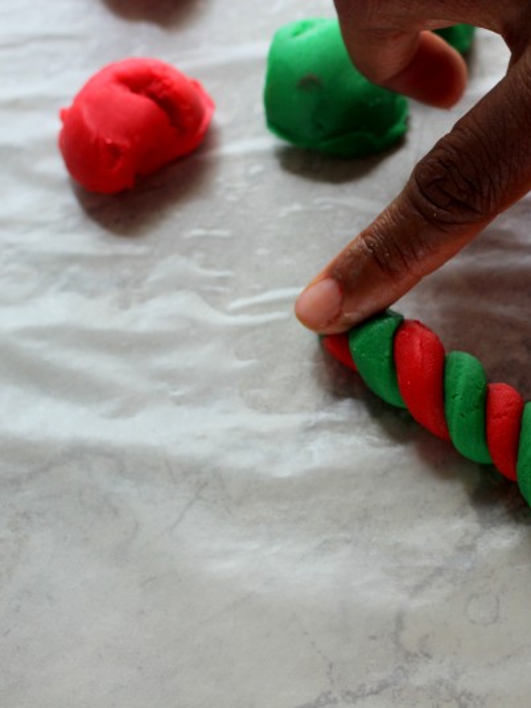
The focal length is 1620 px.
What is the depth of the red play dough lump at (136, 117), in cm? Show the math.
Opposite edges: (65, 164), (201, 84)
Physical size ≈ 4.0 cm
Apparent size = √((201 - 65)² + (164 - 84)²) = 158 px
Depth = focal length × physical size / apparent size = 1620 × 4.0 / 158 = 41.0 cm
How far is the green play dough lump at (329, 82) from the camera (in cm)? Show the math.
Opposite edges: (263, 99), (408, 100)
Physical size ≈ 3.7 cm
Apparent size = √((408 - 263)² + (100 - 99)²) = 145 px
Depth = focal length × physical size / apparent size = 1620 × 3.7 / 145 = 41.3 cm
